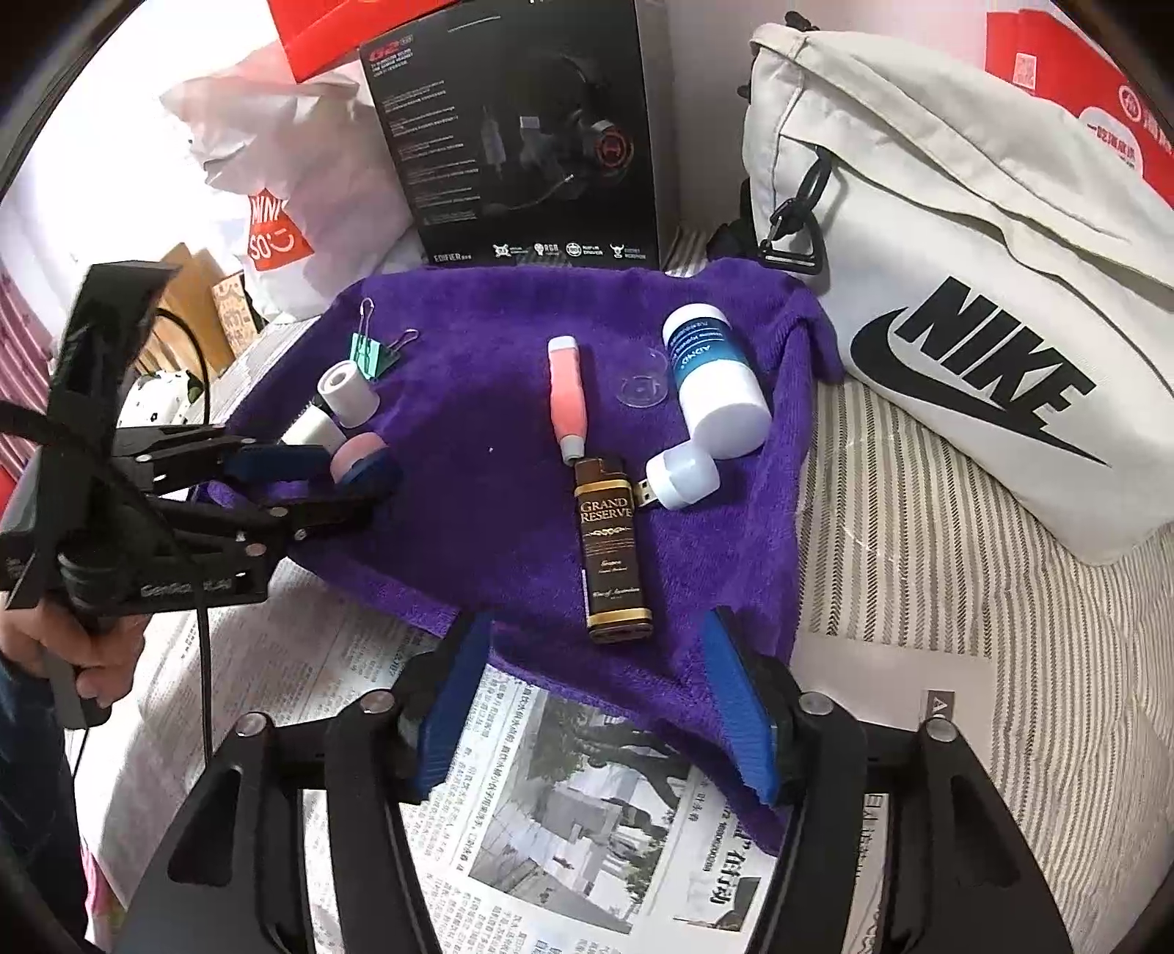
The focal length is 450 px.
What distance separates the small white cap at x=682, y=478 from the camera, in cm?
Approximately 16.7cm.
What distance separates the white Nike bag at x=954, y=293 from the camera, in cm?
Approximately 12.8cm.
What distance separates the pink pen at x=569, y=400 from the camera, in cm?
Approximately 21.2cm.
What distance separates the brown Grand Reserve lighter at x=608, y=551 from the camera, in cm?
Approximately 16.7cm.
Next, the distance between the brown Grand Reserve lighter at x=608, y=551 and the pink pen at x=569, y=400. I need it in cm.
Approximately 8.2cm.
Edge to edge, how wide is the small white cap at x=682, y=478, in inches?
Approximately 1.0in.
